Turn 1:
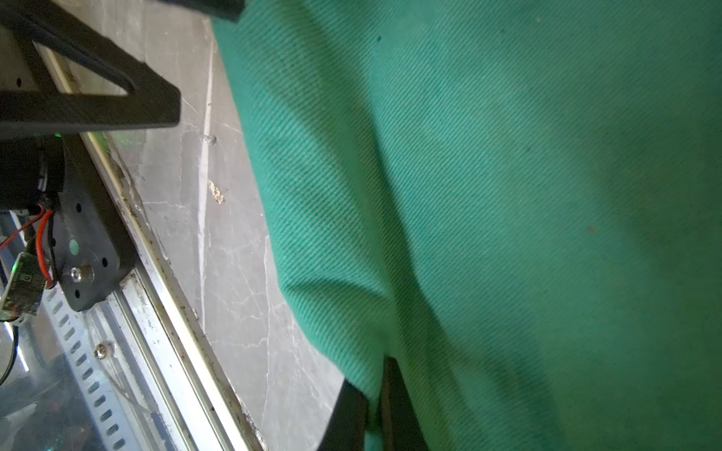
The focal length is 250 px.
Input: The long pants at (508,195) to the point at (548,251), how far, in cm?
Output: About 2.4 centimeters.
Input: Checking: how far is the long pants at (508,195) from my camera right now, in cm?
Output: Roughly 9.4 centimeters from the viewpoint.
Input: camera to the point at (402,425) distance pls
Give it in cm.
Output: That's 6.3 centimeters.
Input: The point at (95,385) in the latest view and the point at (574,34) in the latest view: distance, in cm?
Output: Around 35.2 centimeters.
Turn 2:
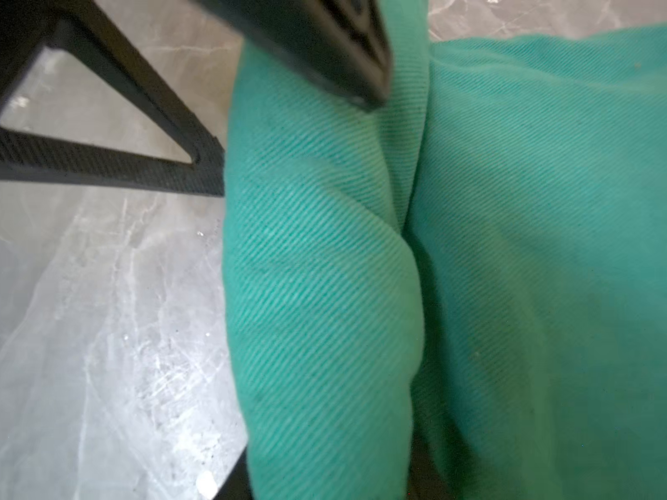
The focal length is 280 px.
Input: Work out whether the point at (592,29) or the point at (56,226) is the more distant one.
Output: The point at (592,29), it's more distant.
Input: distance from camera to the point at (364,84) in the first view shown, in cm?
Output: The depth is 10.0 centimeters.
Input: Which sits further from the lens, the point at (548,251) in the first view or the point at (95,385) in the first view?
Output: The point at (95,385) in the first view.
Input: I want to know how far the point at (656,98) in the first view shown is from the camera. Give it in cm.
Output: It's about 8.2 centimeters away.
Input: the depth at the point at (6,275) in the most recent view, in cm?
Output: Estimated at 12.7 centimeters.
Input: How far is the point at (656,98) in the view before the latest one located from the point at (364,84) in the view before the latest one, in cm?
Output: About 9.7 centimeters, straight-line.
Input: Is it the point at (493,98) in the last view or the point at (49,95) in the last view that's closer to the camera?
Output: I'd say the point at (493,98) in the last view.
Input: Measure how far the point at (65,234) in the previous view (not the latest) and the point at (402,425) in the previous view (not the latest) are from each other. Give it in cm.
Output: Estimated: 25.1 centimeters.
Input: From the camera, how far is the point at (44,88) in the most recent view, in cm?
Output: Its depth is about 15.6 centimeters.
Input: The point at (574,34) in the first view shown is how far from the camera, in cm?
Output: The point at (574,34) in the first view shown sits about 8.5 centimeters away.
